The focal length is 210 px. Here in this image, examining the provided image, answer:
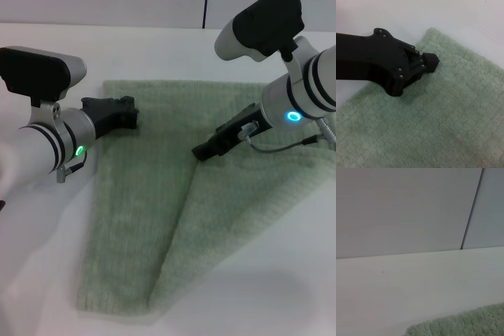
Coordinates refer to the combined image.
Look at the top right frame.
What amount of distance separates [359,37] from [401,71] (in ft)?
0.18

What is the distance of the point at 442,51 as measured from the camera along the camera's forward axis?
273mm

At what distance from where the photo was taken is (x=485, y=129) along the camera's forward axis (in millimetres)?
219

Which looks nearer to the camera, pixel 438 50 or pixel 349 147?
pixel 349 147

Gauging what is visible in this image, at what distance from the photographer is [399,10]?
0.33 meters

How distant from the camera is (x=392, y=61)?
209mm

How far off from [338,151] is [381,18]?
0.653 feet

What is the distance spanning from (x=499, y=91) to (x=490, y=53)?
0.180 ft

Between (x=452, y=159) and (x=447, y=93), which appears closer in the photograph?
(x=452, y=159)

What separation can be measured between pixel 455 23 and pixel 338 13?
0.596ft

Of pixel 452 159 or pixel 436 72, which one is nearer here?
pixel 452 159

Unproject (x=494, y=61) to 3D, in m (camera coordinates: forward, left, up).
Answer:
(0.260, -0.090, 0.027)

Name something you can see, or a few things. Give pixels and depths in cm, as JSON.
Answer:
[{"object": "towel", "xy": [462, 116], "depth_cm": 22.8}]

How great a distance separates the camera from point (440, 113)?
0.23m

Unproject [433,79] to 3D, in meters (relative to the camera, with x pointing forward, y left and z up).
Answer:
(0.254, -0.016, 0.006)

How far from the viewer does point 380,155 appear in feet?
0.70

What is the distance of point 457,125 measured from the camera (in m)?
0.22

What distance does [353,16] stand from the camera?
0.33 metres
